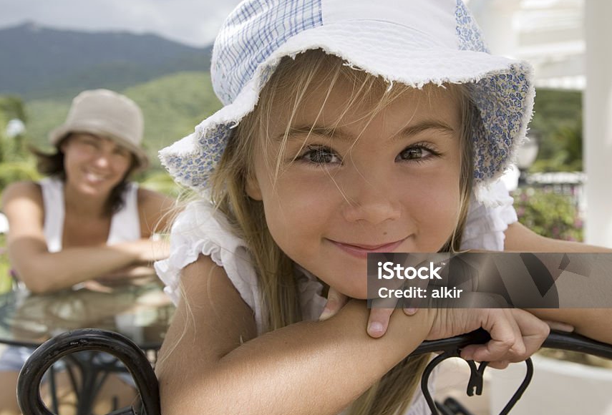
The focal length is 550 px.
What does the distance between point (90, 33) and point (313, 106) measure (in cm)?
3643

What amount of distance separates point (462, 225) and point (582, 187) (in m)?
7.51

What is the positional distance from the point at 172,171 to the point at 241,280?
248 millimetres

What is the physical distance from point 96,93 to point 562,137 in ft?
60.1

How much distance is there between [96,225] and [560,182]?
8283mm

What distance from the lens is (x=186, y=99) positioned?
85.3 feet

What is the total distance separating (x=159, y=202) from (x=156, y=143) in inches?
801

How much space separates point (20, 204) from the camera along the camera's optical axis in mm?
2426

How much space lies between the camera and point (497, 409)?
2.39m

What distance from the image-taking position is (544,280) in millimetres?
796

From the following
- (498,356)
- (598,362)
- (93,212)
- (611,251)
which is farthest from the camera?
(93,212)

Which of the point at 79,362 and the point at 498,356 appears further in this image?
the point at 79,362

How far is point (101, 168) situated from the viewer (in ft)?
8.52

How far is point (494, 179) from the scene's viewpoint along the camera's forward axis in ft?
3.55

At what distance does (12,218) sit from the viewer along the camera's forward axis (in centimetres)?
238

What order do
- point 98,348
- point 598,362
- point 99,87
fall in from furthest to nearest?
point 99,87, point 598,362, point 98,348

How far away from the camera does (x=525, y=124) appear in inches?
36.5

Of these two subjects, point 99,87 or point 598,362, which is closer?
point 598,362

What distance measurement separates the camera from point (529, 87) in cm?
87

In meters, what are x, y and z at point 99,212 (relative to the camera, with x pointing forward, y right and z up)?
(2.72, -1.03, -0.02)

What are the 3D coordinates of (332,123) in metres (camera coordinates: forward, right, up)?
(0.80, 0.04, 0.12)

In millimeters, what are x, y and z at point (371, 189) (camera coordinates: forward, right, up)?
(789, 94, 25)

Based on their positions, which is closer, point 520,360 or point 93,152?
point 520,360
